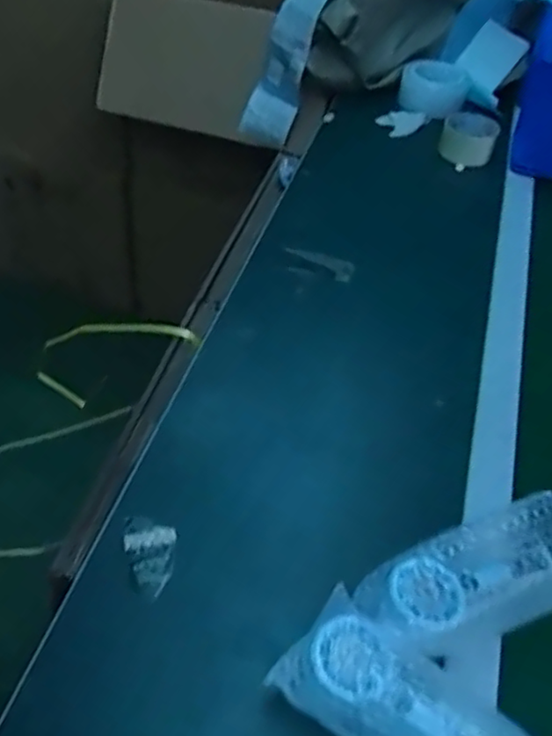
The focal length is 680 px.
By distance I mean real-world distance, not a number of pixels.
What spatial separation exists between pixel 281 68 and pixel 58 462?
32.89 inches

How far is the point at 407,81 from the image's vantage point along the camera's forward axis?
45.83 inches

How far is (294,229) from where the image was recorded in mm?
973

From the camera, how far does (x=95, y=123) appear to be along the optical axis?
1425mm

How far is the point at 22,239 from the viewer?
1.621m

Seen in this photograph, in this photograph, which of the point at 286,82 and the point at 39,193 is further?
the point at 39,193

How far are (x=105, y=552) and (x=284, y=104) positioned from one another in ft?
2.813

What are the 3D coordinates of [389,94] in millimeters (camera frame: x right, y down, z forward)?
(196, -472, 1215)

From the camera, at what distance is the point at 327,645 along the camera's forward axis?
18.29 inches

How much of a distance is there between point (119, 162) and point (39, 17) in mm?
302

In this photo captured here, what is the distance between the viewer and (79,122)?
1.431 m

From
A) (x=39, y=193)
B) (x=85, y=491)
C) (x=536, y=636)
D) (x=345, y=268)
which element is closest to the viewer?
(x=345, y=268)

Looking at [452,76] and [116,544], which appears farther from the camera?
[452,76]

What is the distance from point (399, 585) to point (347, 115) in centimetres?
93.3

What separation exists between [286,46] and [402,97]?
0.675 feet

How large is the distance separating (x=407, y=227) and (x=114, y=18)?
705 mm

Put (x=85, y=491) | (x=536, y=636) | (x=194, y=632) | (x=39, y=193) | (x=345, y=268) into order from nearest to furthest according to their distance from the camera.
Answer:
(x=194, y=632)
(x=345, y=268)
(x=536, y=636)
(x=85, y=491)
(x=39, y=193)

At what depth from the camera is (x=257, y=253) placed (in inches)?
38.79

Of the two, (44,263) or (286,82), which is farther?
(44,263)

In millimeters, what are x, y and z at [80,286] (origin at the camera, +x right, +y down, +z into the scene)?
(-480, -198, 1666)

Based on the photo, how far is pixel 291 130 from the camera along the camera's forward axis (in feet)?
3.872

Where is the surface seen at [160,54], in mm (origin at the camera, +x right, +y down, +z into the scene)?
(-218, -588, 1305)

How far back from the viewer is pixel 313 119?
3.801 ft
